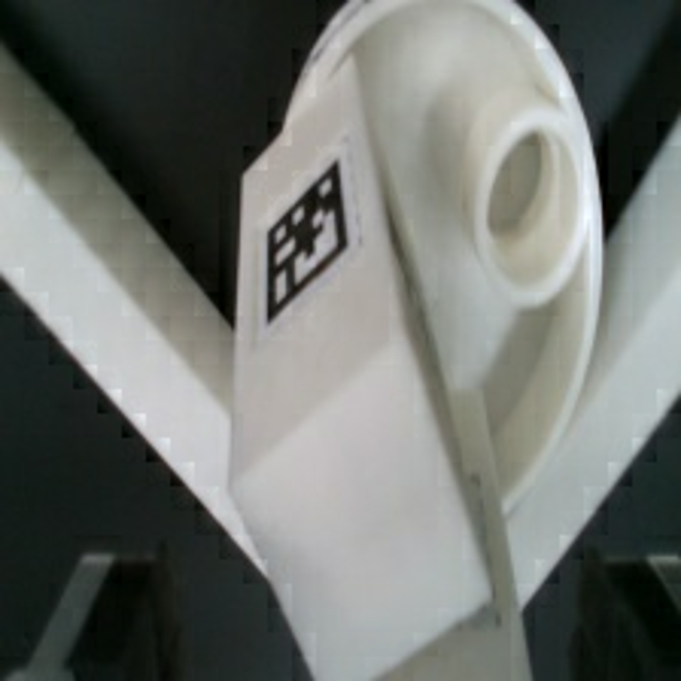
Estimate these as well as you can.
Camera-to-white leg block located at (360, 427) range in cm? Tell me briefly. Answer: About 7.7 centimeters.
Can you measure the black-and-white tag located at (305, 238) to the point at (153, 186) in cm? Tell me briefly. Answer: About 8.4 centimeters apart.
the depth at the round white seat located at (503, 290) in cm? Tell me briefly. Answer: The depth is 14.0 centimeters.
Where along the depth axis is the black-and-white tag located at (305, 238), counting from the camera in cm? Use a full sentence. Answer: The camera is 10.0 centimeters from the black-and-white tag located at (305, 238).
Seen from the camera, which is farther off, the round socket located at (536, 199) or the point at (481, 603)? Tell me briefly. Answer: the round socket located at (536, 199)
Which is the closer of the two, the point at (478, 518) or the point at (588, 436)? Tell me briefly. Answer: The point at (478, 518) is nearer.
